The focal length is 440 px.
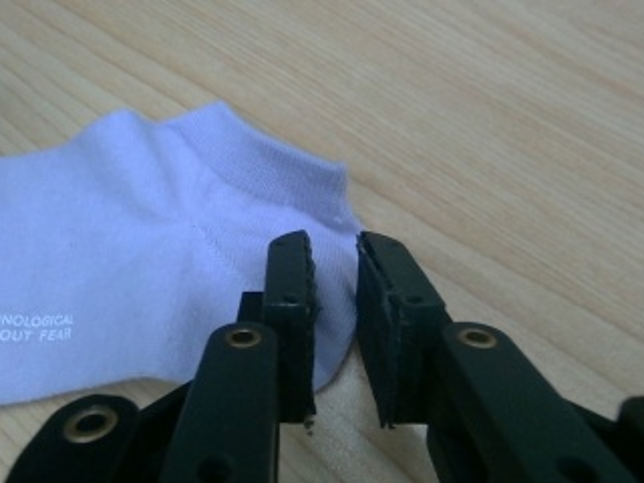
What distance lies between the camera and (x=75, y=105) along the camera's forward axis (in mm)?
152

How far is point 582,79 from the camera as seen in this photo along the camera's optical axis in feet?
0.485

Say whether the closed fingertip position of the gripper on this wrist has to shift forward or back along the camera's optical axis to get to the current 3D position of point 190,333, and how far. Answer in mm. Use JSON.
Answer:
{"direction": "back", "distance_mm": 22}

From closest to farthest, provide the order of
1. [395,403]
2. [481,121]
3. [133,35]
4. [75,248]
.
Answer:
[395,403] → [75,248] → [481,121] → [133,35]

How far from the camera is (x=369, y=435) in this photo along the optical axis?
10.0cm

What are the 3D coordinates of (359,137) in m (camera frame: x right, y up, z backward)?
(0.012, 0.033, -0.140)

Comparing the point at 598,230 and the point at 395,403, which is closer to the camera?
the point at 395,403

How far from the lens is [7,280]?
0.114 m

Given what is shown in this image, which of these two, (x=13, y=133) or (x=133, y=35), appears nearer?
(x=13, y=133)

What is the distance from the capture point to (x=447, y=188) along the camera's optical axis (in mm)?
130

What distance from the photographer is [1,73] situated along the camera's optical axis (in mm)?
162

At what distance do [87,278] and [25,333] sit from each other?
18 mm

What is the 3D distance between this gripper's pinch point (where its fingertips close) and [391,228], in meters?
0.024

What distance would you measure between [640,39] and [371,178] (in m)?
0.109

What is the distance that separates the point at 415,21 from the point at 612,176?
0.087 m

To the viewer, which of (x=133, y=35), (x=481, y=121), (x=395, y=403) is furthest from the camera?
(x=133, y=35)

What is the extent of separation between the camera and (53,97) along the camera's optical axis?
6.08 inches

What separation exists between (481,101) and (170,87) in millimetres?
107

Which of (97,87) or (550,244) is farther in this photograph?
(97,87)

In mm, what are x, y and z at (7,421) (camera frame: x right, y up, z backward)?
(-78, -45, -103)

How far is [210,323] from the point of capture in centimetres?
9.2

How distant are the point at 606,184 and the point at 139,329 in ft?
0.428

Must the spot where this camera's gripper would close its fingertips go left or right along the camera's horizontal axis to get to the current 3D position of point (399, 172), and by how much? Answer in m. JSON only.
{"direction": "right", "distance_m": 0.021}

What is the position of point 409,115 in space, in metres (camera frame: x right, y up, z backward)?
(0.028, 0.041, -0.143)

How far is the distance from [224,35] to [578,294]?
14.7 cm

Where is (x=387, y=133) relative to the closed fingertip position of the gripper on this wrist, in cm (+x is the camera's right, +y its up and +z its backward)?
(1.9, 4.1, -2.8)

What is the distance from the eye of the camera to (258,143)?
4.68 inches
